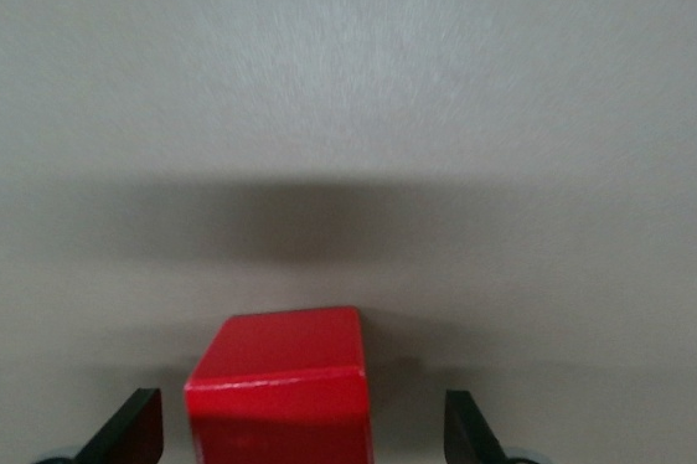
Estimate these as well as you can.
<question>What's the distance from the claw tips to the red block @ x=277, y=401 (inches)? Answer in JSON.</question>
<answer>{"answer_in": 1.5}</answer>
